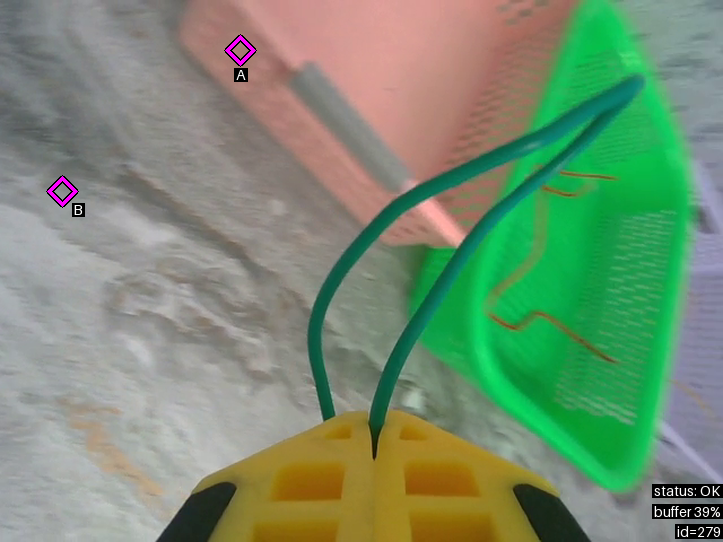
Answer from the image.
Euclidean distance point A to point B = 4 inches.
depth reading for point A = 9 inches.
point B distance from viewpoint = 8 inches.
